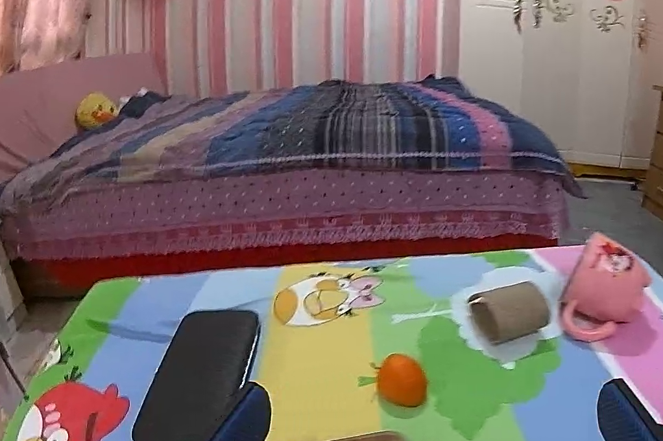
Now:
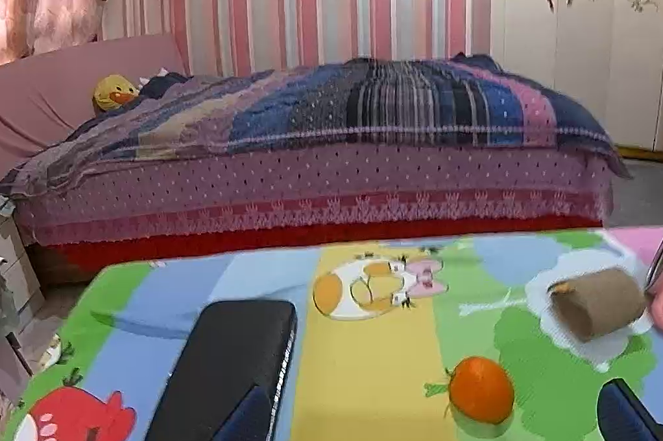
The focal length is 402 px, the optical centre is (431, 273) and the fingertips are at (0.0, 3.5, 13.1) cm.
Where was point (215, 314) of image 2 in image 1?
[193, 322]
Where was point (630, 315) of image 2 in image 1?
[535, 322]
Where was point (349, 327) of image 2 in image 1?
[301, 332]
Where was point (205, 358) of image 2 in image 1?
[185, 358]
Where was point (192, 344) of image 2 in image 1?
[174, 346]
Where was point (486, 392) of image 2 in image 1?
[405, 382]
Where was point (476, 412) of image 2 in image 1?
[396, 398]
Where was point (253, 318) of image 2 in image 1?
[225, 326]
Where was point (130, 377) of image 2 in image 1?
[122, 373]
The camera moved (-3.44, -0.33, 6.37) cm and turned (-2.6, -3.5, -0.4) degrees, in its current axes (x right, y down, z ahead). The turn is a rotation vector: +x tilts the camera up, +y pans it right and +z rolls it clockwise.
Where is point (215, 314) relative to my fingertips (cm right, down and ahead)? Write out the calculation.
Match in image 1: (193, 322)
Lens distortion: too large to triangulate
Estimated depth: about 26.8 cm
Right of the camera: about -16.1 cm
Down from the camera: about 3.0 cm
From the fingertips = (right, down, depth) - fingertips = (-16.1, 3.0, 26.8) - (0.0, 3.5, 13.1) = (-16.1, -0.5, 13.7) cm
If I closed now, would that point be between the fingertips? no
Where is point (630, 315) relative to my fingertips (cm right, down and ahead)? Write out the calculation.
Match in image 1: (535, 322)
Lens distortion: too large to triangulate
Estimated depth: about 26.6 cm
Right of the camera: about 14.5 cm
Down from the camera: about 3.1 cm
From the fingertips = (right, down, depth) - fingertips = (14.5, 3.1, 26.6) - (0.0, 3.5, 13.1) = (14.5, -0.4, 13.5) cm
If I closed now, would that point be between the fingertips? no
